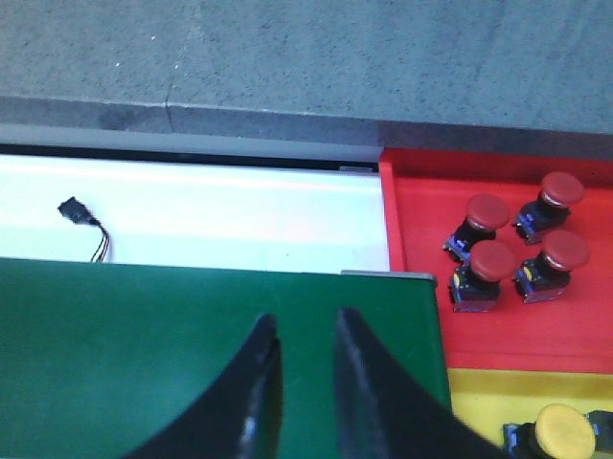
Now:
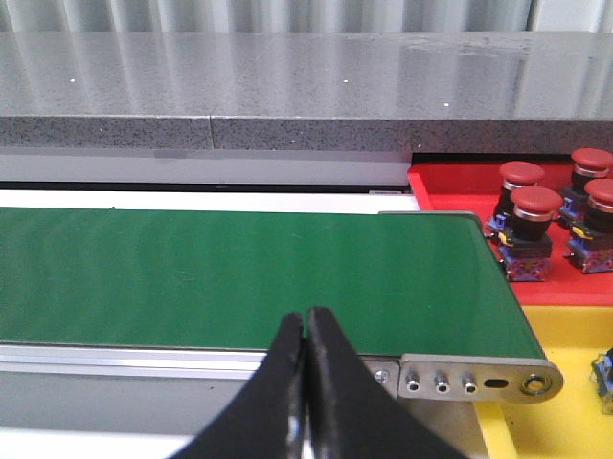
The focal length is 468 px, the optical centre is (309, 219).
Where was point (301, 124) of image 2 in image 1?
[268, 117]
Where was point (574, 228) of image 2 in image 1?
[524, 267]
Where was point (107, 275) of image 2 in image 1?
[89, 371]
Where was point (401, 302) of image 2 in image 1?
hidden
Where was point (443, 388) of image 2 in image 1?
out of view
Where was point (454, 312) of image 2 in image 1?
hidden
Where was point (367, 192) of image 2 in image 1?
[337, 169]
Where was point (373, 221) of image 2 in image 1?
[337, 286]
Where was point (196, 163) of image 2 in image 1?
[156, 137]
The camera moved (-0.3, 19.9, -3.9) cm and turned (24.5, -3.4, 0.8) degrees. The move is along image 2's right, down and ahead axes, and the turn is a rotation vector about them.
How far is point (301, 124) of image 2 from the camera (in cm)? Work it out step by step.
Match in image 1: (268, 117)
Lens distortion: small
With the camera's turn undone = (268, 117) rotated by (-24.5, 3.4, -0.8) degrees = (296, 321)
Parallax in y = 321 - 124 = 197 px
Pixels from centre = 321 - 219 = 102 px
Depth = (focal length * move down - pixels from centre * move ahead) / parallax = (468 * 19.9 - 102 * (-3.9)) / 197 = (9313.2 - (-397.8)) / 197 = 9711 / 197 = 49.3 cm
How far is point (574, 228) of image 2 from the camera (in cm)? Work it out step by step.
Match in image 1: (524, 267)
Lens distortion: small
With the camera's turn undone = (524, 267) rotated by (-24.5, 3.4, -0.8) degrees = (598, 495)
Parallax in y = 495 - 228 = 267 px
Pixels from centre = 495 - 219 = 276 px
Depth = (focal length * move down - pixels from centre * move ahead) / parallax = (468 * 19.9 - 276 * (-3.9)) / 267 = (9313.2 - (-1076.4)) / 267 = 10389.6 / 267 = 38.9 cm
